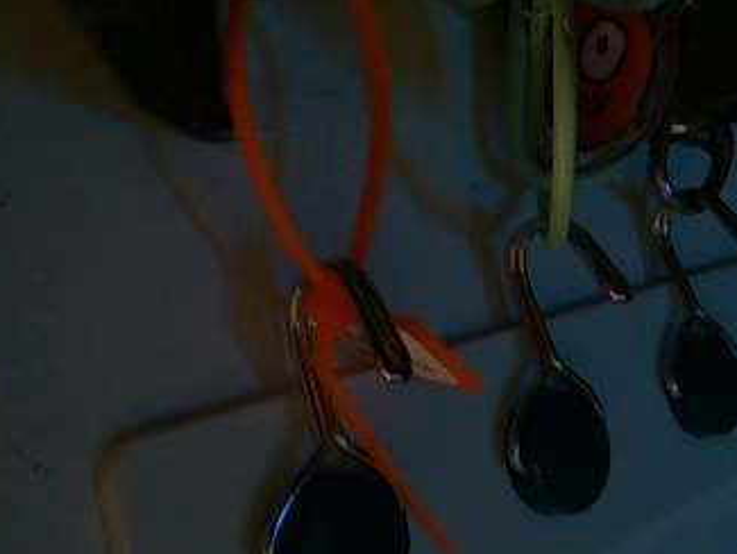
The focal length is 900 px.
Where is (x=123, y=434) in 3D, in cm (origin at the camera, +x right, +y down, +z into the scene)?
(-2.8, 1.8, 10.2)

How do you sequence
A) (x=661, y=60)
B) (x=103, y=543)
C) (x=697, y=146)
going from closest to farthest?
(x=103, y=543) → (x=661, y=60) → (x=697, y=146)

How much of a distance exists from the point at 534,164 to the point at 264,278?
0.163 ft

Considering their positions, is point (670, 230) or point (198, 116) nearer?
point (198, 116)

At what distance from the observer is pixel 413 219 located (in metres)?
0.131

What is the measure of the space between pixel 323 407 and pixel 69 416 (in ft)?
0.103

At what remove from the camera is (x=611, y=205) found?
156mm

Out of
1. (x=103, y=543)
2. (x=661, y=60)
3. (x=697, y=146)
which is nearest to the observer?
(x=103, y=543)

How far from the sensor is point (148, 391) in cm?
10.4

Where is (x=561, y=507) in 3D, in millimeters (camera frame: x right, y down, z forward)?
(29, 34, 136)

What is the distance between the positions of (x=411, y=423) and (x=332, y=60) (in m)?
0.051

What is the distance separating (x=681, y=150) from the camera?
6.50 inches

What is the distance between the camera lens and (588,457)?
0.140 m

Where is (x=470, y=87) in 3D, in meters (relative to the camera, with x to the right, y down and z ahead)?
(0.016, -0.030, 0.141)

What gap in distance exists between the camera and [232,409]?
0.359ft

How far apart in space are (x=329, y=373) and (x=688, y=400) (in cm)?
7.6

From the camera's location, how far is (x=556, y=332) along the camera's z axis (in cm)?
14.4

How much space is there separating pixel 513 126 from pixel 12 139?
0.077 m

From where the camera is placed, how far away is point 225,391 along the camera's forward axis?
110 mm

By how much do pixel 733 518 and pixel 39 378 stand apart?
0.431 ft

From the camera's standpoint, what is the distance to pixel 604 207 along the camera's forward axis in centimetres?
15.5

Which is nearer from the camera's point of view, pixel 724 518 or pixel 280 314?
pixel 280 314

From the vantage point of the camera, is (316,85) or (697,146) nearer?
(316,85)
